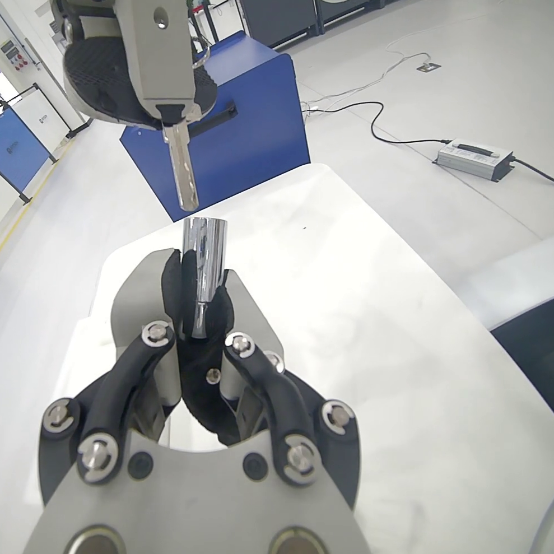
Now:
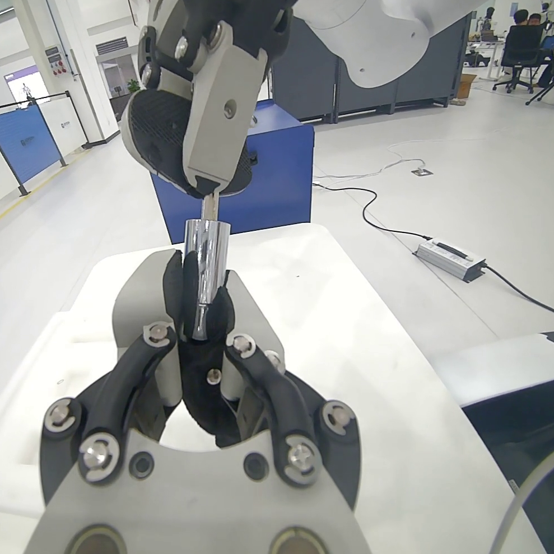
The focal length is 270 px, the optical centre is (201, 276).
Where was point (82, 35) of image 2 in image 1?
[32, 19]
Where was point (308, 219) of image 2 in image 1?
[307, 160]
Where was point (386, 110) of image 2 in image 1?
[375, 4]
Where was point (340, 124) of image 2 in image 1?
[327, 33]
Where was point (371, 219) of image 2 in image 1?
[381, 134]
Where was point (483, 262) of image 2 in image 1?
[510, 156]
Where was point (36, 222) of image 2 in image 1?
[45, 226]
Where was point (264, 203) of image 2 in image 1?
[256, 153]
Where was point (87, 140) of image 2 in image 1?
[69, 128]
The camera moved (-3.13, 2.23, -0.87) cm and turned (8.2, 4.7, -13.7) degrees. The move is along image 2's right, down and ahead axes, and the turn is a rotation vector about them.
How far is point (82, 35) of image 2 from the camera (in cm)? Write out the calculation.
In image 1: (32, 19)
Lens distortion: too large to triangulate
Depth by eye: about 475.2 cm
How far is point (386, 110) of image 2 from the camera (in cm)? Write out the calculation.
In image 1: (375, 4)
Lens distortion: too large to triangulate
Depth by eye: about 360.5 cm
